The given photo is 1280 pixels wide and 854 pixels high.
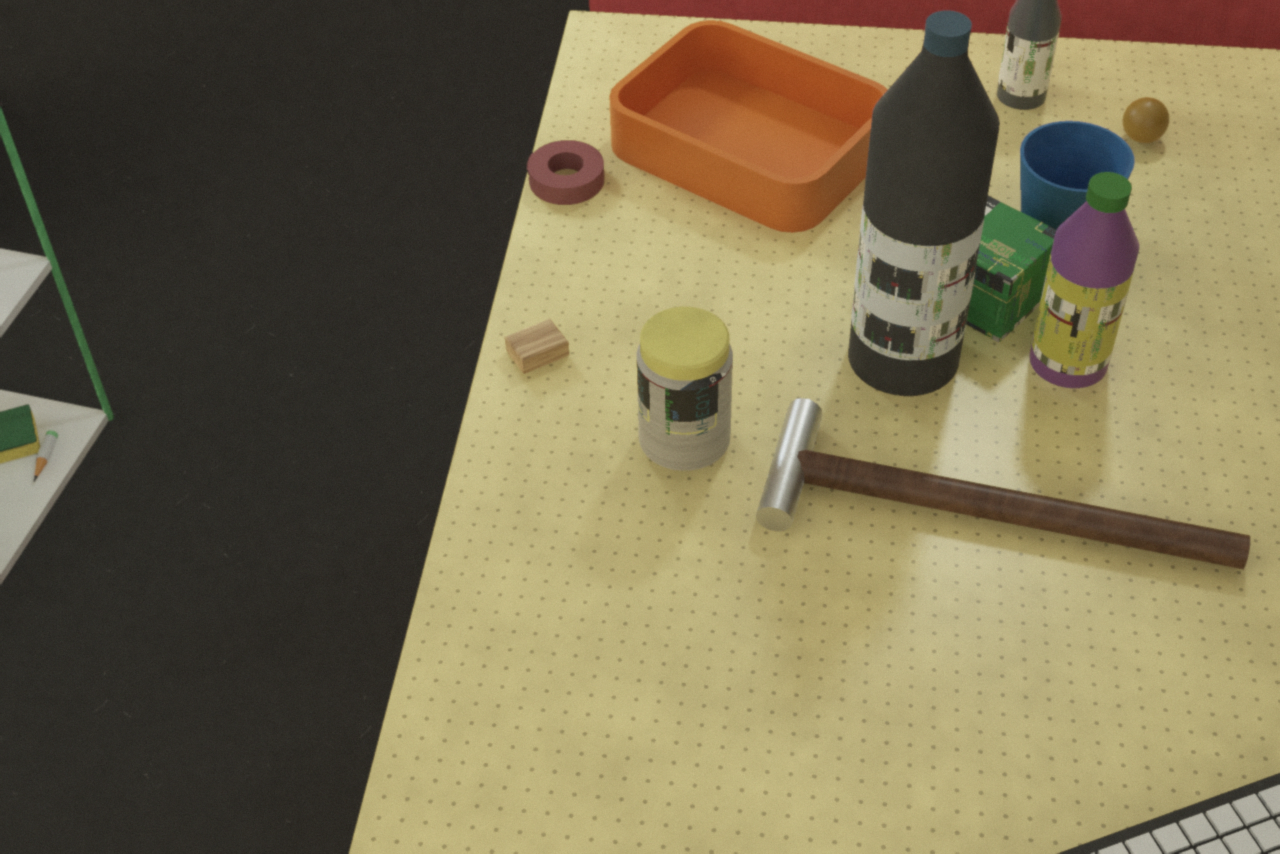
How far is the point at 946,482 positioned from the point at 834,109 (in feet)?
1.508

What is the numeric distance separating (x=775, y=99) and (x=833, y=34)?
0.123 meters

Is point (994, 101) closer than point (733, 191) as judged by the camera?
No

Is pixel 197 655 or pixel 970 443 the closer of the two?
pixel 970 443

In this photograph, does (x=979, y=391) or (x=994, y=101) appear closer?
(x=979, y=391)

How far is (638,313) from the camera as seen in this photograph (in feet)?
4.547

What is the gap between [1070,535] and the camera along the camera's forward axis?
3.988 feet

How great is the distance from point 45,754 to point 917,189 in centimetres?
138.7

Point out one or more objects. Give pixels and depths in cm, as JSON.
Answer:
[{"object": "ball", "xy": [1146, 120], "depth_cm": 149.2}]

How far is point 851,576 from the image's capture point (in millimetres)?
1201

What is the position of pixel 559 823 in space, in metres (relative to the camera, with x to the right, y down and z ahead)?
(-0.051, 0.251, 1.074)

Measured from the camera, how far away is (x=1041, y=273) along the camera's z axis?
4.421 ft

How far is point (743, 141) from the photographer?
5.018 ft

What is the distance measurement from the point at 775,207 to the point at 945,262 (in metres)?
0.250

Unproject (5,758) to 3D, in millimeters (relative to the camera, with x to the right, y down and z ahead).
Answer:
(-767, 401, 2050)

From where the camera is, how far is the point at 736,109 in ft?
5.122

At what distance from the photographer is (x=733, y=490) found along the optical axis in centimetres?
125.7

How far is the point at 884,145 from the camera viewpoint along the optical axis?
3.816ft
